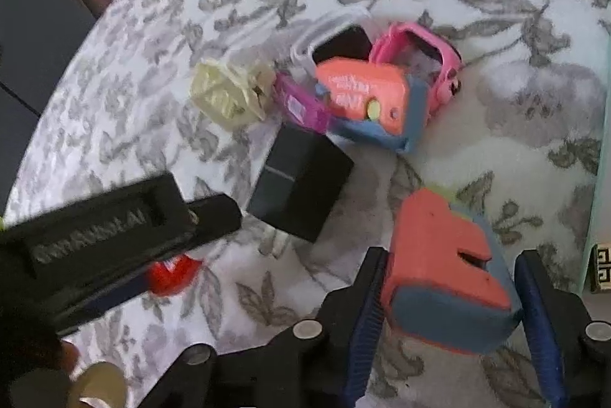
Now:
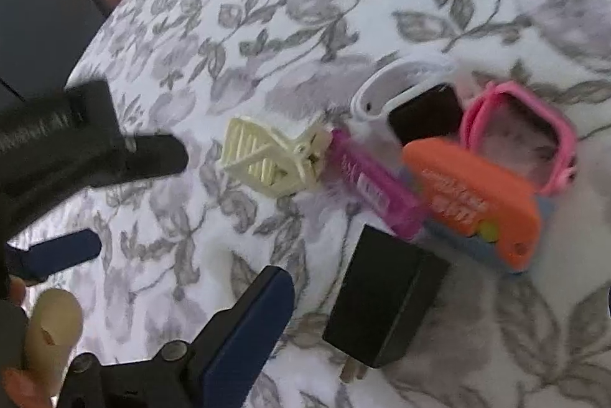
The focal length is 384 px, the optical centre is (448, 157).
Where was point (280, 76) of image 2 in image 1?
[244, 42]
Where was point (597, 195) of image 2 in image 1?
[480, 105]
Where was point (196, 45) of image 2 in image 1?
[180, 27]
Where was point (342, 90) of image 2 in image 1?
[287, 44]
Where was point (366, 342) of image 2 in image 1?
[276, 212]
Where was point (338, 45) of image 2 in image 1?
[289, 14]
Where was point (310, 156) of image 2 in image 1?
[255, 88]
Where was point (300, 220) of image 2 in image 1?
[248, 145]
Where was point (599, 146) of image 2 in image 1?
[485, 67]
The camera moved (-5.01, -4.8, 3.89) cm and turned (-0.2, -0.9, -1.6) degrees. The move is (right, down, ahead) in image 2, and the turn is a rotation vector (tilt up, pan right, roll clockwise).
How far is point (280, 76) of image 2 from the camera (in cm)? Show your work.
In image 1: (244, 42)
Lens distortion: too large to triangulate
Depth ≈ 25.1 cm
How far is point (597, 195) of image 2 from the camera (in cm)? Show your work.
In image 1: (480, 105)
Lens distortion: too large to triangulate
Depth ≈ 17.4 cm
